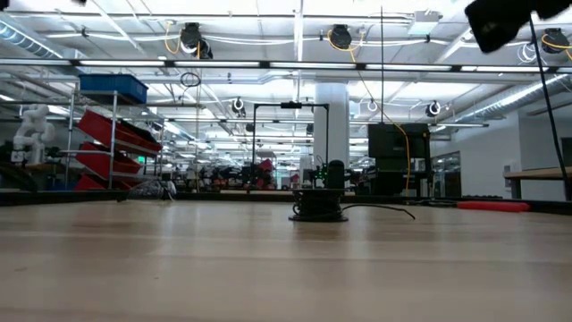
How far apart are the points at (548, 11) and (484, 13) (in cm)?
8.0
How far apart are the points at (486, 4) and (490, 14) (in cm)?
1.6
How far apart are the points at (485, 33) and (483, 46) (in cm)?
1.8
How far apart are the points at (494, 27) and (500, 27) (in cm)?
0.6
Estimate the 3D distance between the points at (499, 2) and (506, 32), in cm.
10.2
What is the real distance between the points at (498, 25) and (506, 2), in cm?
10.2
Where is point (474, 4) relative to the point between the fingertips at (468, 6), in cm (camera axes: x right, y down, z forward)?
0.3, 0.0, -0.5
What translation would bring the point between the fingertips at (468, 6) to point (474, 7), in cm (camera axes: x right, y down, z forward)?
0.3, 0.3, -0.5
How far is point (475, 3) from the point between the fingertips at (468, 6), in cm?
0.7
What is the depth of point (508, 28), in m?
0.344
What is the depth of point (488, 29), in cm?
39.1
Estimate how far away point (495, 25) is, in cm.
38.2
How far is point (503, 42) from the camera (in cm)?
37.4
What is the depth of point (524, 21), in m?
0.324
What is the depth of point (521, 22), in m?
0.328
